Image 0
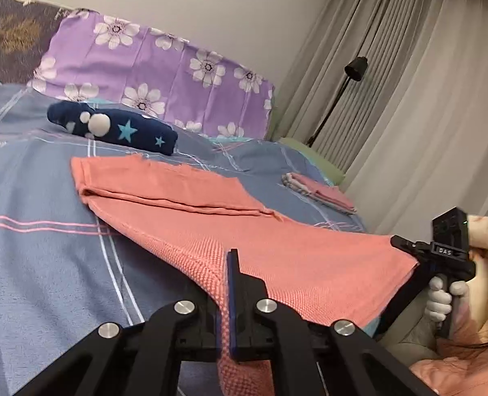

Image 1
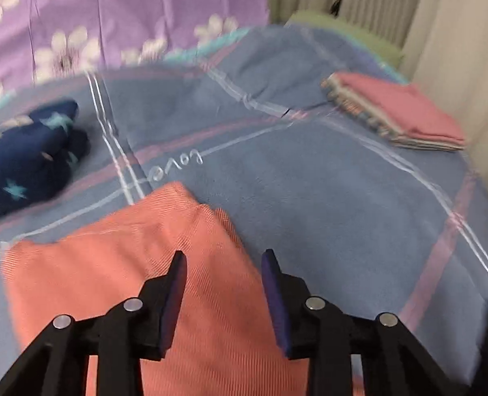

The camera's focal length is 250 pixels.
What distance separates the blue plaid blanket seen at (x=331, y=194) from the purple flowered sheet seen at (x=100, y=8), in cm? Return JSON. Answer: {"estimate_cm": 90.7}
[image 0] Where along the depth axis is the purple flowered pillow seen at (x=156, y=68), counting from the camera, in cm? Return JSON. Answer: {"estimate_cm": 113.6}
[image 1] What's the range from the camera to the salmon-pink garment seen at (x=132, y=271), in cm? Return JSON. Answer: {"estimate_cm": 17.1}
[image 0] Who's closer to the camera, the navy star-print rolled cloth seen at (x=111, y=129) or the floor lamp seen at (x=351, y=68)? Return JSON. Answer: {"estimate": "navy star-print rolled cloth"}
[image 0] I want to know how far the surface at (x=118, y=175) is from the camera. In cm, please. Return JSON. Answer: {"estimate_cm": 37.7}
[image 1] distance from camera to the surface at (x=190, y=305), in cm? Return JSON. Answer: {"estimate_cm": 16.2}
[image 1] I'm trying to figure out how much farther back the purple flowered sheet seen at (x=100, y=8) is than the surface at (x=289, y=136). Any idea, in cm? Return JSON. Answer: {"estimate_cm": 22.0}
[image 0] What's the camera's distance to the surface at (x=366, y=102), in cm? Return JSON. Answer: {"estimate_cm": 137.8}
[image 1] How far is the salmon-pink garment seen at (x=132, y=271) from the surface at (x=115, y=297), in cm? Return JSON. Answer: {"estimate_cm": 2.5}
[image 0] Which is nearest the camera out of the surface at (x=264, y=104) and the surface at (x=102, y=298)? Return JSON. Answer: {"estimate": "surface at (x=102, y=298)"}
